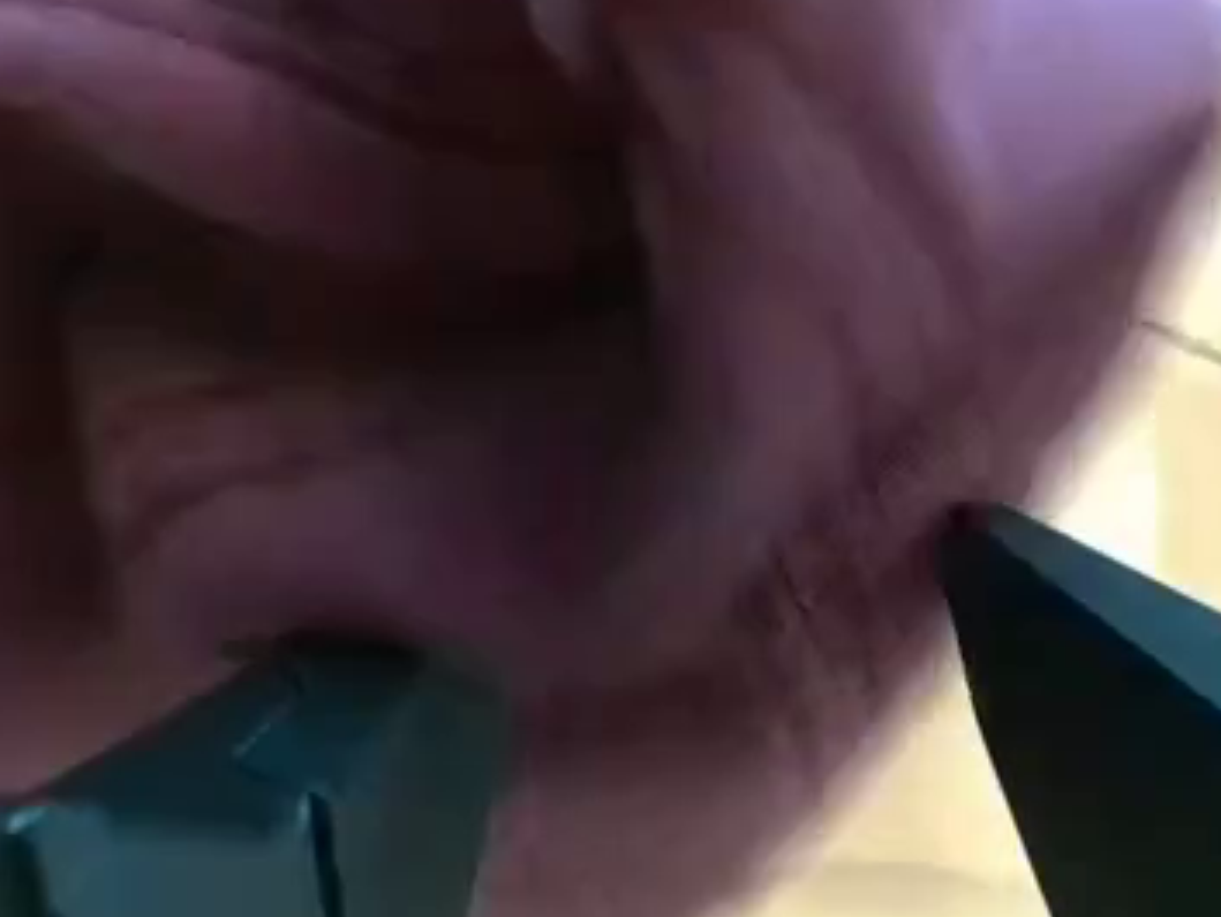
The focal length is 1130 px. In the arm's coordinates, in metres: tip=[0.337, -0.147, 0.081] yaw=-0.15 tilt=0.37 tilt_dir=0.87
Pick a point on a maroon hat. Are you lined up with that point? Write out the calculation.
Maroon hat: pixel (696, 448)
Where the gripper would land: (761, 571)
Error right in the image ≈ -0.011 m
Error up in the image ≈ 0.013 m
Image right, in the arm's axes = (cos(yaw), sin(yaw)) = (cos(-0.15), sin(-0.15)) = (0.989, -0.149)
Image up, in the arm's axes = (-sin(yaw), cos(yaw)) = (0.149, 0.989)
Move = error right × image right + error up × image up = -0.011 × (0.989, -0.149) + 0.013 × (0.149, 0.989) = (-0.009, 0.014) m
New position = tip + move = (0.337, -0.147) + (-0.009, 0.014) = (0.328, -0.133) m
Distance to move = √((-0.009)² + 0.014²) = 0.017 m
Lined up (within 0.02 m)? 0.017 < 0.02, so yes
